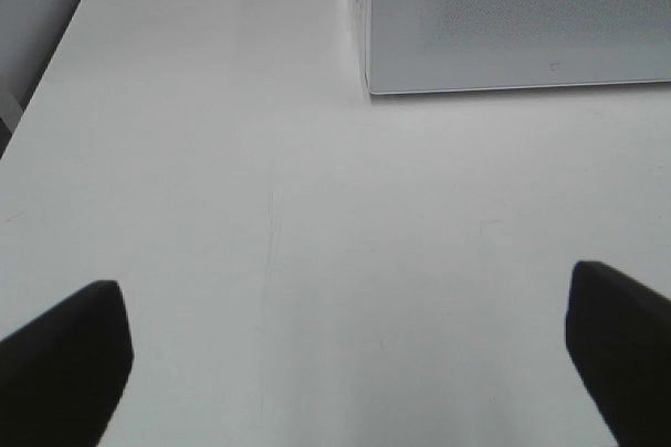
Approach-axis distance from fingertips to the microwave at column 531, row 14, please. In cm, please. 38.0
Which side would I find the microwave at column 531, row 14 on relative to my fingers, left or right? right
